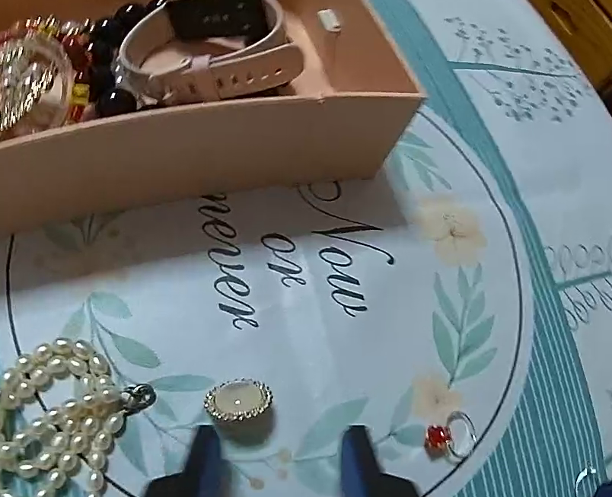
Estimate, in the real 3D scene, the distance from the table at (x=543, y=127) to the point at (x=456, y=226). Answer in centimetres. Reply in plain English.
Straight-line distance, the table at (x=543, y=127) to the point at (x=456, y=226): 11 cm.
Find the distance between the peach tray at (x=154, y=165) and the point at (x=23, y=195). Answer in centimetres. Answer in a sentence.
The actual distance between the peach tray at (x=154, y=165) and the point at (x=23, y=195) is close to 4 cm.
is the point at (x=567, y=22) further away than 30 cm from cam
yes
How far apart are the point at (x=342, y=367) and the point at (x=233, y=184) in real space, point to point in centimetres? Answer in a sentence.
The distance from the point at (x=342, y=367) to the point at (x=233, y=184) is 7 cm.
Depth check: which is nearer the camera, the peach tray at (x=154, y=165) or the table at (x=543, y=127)? Answer in a sentence.
Of the peach tray at (x=154, y=165) and the table at (x=543, y=127), the lower depth value goes to the peach tray.
Is the point at (x=342, y=367) less than 9 cm out from the lens?
no
Who's closer to the camera, the point at (x=456, y=226) or the point at (x=58, y=239)? Answer in a sentence.
Depth-wise, of the point at (x=456, y=226) and the point at (x=58, y=239), the nearer is the point at (x=58, y=239).
